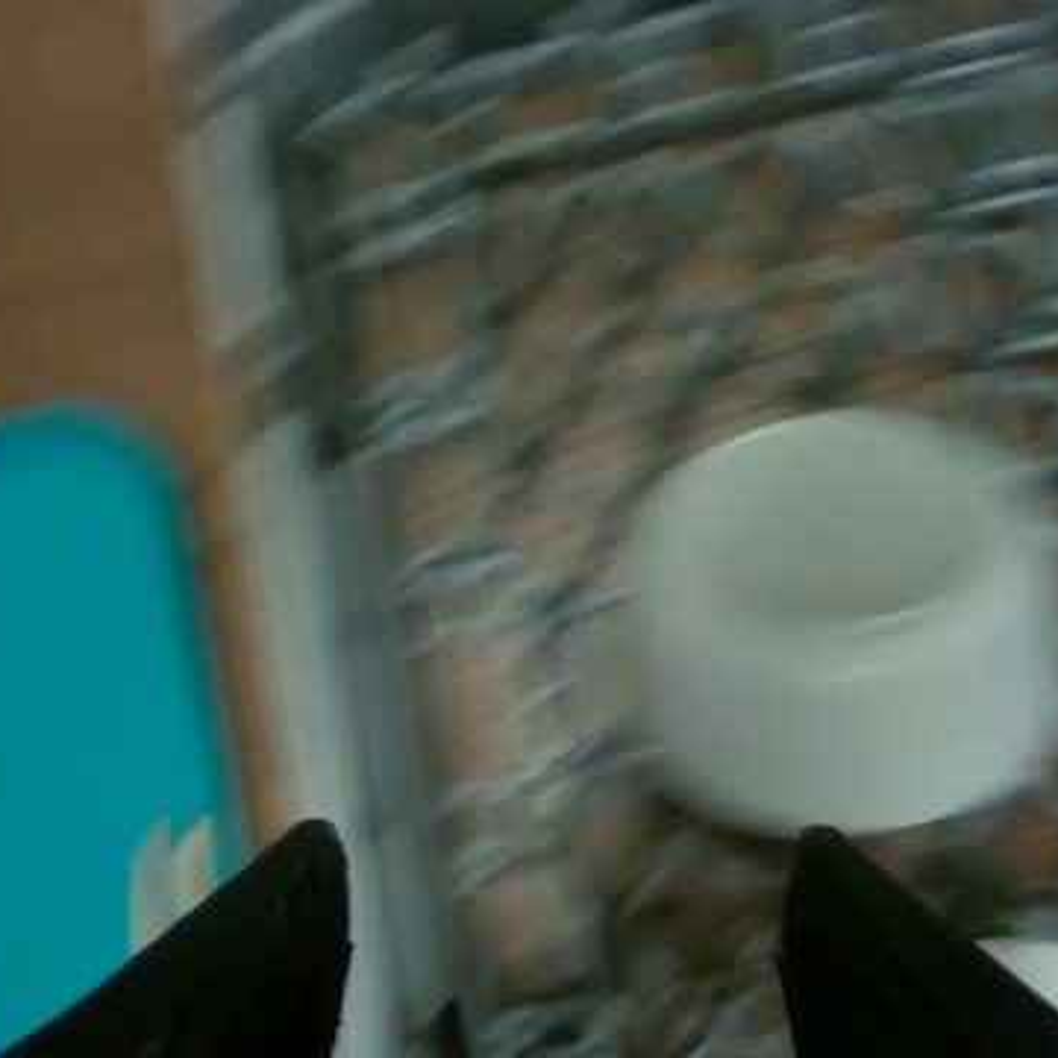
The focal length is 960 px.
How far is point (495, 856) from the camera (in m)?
0.312
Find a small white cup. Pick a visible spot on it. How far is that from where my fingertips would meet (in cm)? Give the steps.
Where the fingertips would meet: pixel (559, 875), depth ≈ 9.5 cm
Small white cup: pixel (853, 621), depth ≈ 20.3 cm
Forward = object depth - fingertip depth = 20.3 - 9.5 = 10.8 cm
Right of the fingertips ≈ 6.2 cm
Down from the fingertips ≈ -1.4 cm
Straight-line distance = sqrt(forward^2 + right^2 + down^2) = sqrt(10.8^2 + 6.2^2 + (-1.4)^2) = 12.5 cm
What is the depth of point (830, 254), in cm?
32.0
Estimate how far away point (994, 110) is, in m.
0.312
